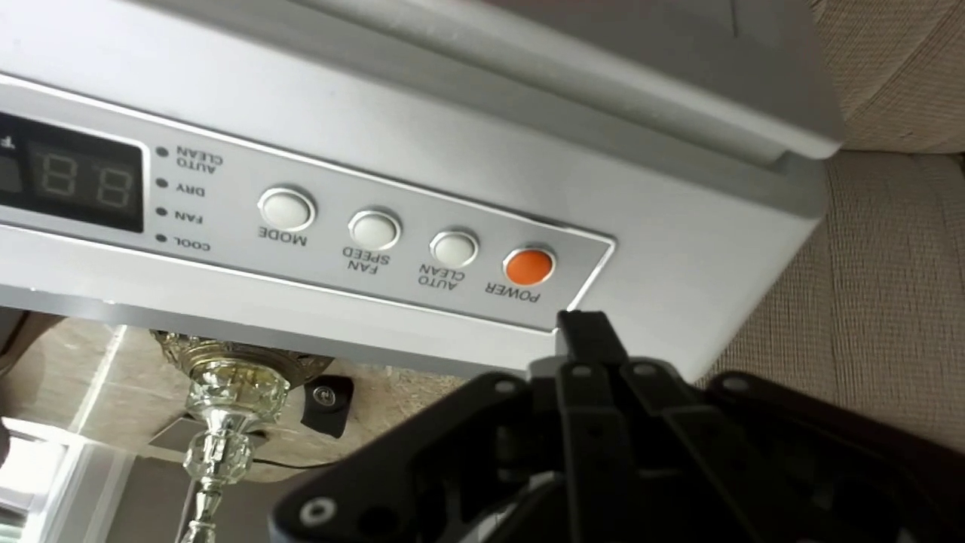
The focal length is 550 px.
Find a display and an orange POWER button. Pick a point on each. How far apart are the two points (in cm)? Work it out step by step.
Display: pixel (75, 176), depth ≈ 14.6 cm
Orange POWER button: pixel (528, 268), depth ≈ 18.3 cm
Gap in the image plane ≈ 12.5 cm
Depth gap = 18.3 - 14.6 = 3.7 cm
Total distance = √(gap in the image plane² + depth gap²) = √(12.5² + 3.7²) = 13.0 cm
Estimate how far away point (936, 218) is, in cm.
64.9
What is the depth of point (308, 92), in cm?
13.8
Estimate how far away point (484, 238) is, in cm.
17.4
